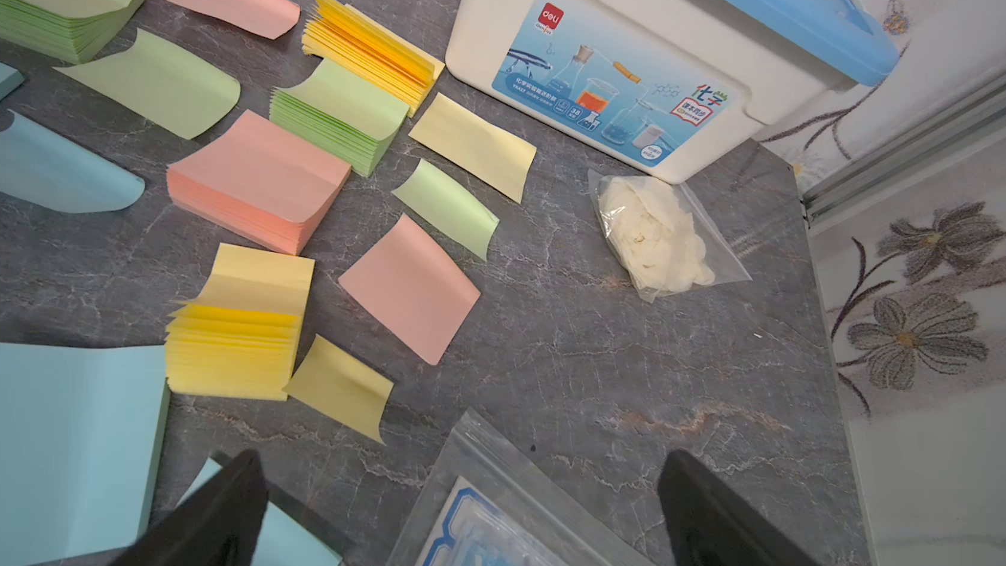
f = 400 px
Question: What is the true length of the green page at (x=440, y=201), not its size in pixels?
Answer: 78 mm.

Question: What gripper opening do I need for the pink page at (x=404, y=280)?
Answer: 78 mm.

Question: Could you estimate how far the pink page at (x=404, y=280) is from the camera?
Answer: 274 mm.

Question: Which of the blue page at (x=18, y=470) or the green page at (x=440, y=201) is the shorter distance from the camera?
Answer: The blue page.

